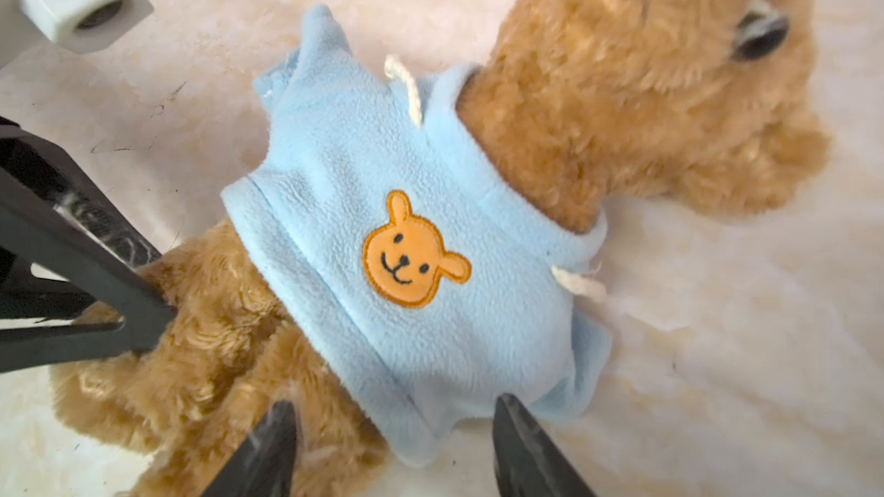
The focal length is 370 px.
If the cream drawstring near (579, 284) were nudged away from the picture's centre line, which way would it travel, left or right? -> right
Suppose the frame gets spun around a half turn. Would the teddy bear then be to the right or left of the cream drawstring? -> right
